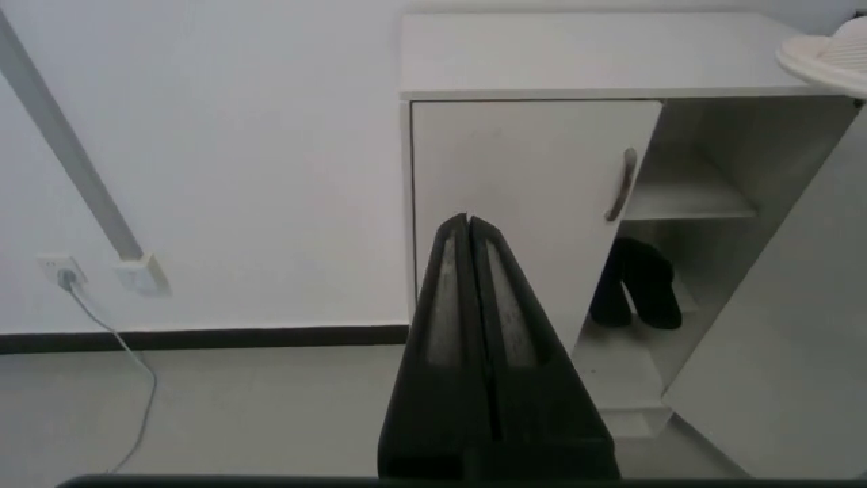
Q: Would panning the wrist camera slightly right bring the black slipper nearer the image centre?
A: yes
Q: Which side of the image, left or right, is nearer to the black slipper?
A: right
